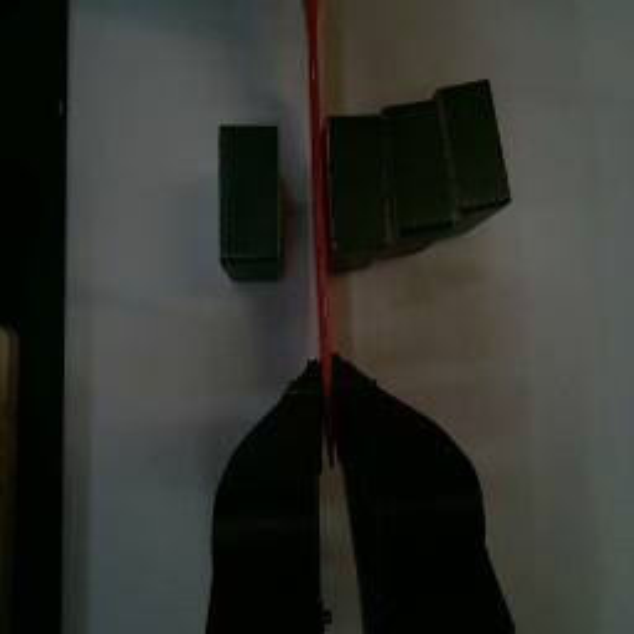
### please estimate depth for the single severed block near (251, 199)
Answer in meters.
0.122 meters

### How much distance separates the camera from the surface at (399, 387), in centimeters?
15.7 centimeters

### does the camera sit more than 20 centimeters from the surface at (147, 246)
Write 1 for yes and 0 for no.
0

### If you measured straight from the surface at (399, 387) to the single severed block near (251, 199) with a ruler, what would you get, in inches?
3.2 inches

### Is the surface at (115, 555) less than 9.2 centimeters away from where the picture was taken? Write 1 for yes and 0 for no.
0

